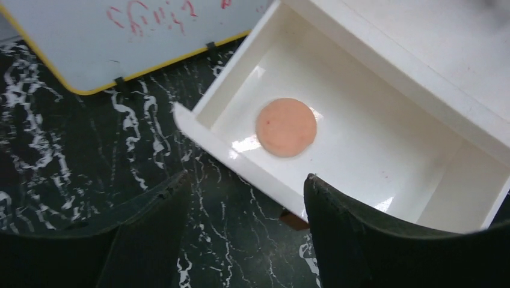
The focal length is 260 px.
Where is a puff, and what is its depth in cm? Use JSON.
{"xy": [286, 127], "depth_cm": 25.5}
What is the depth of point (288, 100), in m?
0.262
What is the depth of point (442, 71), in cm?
20.0
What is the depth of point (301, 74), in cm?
27.4
